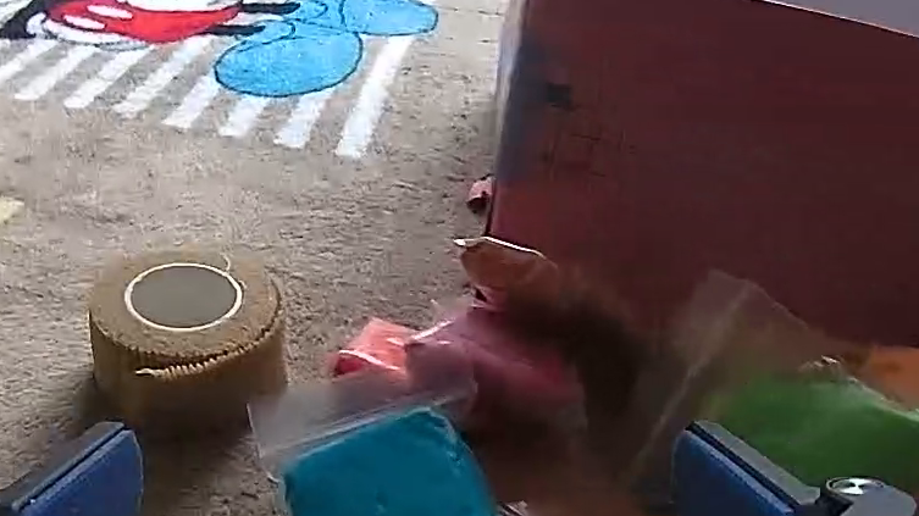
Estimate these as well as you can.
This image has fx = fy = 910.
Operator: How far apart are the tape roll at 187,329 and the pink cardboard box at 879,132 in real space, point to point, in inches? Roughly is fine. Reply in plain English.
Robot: From the tape roll at 187,329 to the pink cardboard box at 879,132 it is 7 inches.
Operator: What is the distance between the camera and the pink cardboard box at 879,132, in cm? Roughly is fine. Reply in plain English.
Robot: Measured from the camera, the pink cardboard box at 879,132 is 21 centimeters away.
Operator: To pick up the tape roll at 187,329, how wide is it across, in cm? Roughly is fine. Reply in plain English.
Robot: To fit around the tape roll at 187,329, the fingers should spread 4 centimeters.
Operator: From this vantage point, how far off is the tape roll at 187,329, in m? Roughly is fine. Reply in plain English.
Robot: The camera sees the tape roll at 187,329 at a depth of 0.20 meters.
